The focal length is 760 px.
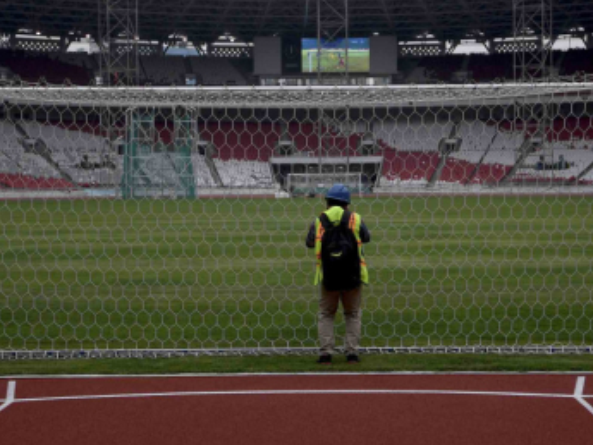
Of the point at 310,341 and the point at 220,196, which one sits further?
the point at 220,196

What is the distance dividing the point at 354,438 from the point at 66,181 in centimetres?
1997

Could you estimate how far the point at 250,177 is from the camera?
18.2 meters

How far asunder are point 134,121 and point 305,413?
13979mm

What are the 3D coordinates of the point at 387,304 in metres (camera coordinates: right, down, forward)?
(1.15, 1.04, 9.63)

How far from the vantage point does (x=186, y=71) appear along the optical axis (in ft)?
178

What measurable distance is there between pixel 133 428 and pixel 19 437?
0.73 m

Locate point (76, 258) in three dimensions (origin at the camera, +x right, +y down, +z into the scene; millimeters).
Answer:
(-4003, 652, 14038)

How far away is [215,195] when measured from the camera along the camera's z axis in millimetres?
18975

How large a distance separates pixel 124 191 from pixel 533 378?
1365cm

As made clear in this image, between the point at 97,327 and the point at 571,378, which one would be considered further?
the point at 97,327

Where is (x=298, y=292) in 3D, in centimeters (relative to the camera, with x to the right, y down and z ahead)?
(3, 96, 1052)

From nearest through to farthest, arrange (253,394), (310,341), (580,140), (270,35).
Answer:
1. (253,394)
2. (310,341)
3. (580,140)
4. (270,35)

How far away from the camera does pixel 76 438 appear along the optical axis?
5055 millimetres

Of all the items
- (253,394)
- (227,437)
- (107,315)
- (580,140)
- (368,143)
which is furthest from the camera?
(580,140)

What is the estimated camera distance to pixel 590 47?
172 ft

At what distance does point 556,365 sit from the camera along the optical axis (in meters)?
6.75

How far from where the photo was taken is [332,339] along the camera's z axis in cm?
696

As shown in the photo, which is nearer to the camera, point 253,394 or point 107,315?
point 253,394

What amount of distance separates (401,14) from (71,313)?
136 feet

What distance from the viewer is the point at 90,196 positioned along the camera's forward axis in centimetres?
1966

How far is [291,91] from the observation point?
8095 mm

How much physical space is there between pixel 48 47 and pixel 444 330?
52.1 m
